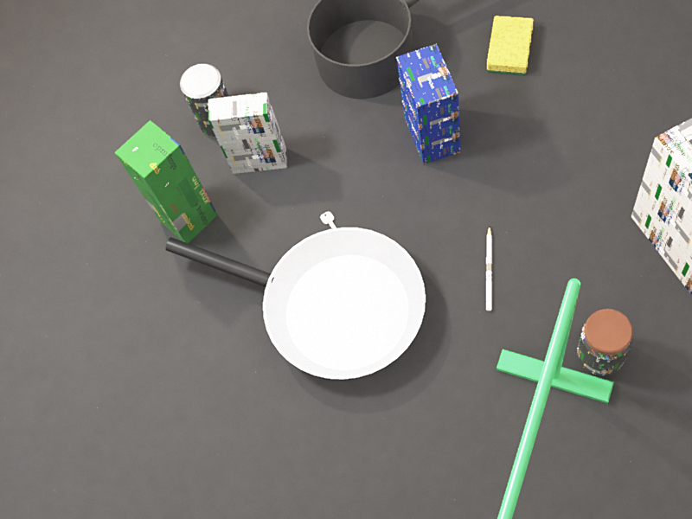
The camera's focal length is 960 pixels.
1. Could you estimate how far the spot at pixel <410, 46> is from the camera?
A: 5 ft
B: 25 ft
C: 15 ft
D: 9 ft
A
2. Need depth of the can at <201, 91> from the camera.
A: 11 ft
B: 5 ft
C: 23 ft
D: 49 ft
B
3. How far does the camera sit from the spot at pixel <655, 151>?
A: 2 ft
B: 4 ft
B
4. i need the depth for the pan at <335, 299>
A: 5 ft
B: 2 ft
A
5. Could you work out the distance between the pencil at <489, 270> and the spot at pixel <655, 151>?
1 ft.
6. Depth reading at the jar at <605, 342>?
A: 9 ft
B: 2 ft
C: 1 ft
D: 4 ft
D
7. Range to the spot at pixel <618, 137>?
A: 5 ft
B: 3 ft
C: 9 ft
A
